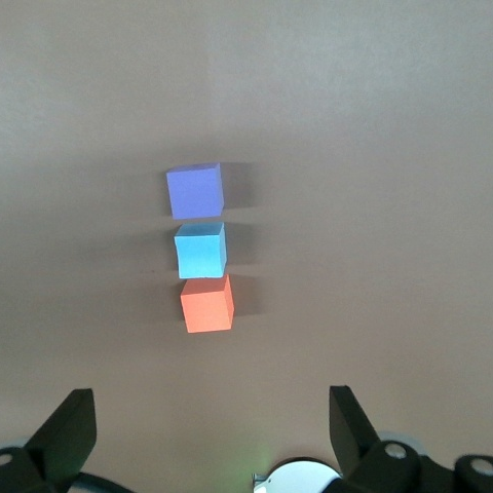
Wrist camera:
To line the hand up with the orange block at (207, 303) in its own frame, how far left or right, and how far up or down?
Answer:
Move 2.8 cm left and 6.0 cm down.
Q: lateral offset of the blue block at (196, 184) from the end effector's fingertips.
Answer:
3.7 cm left.
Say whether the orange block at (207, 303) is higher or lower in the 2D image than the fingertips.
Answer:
The orange block at (207, 303) is higher in the 2D image.
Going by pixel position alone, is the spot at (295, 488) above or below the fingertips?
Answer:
The spot at (295, 488) appears below the fingertips in the image.
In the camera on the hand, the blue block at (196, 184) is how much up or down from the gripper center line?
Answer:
Offset is 9.9 cm up.
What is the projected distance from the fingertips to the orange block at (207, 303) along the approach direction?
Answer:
37.7 cm ahead.
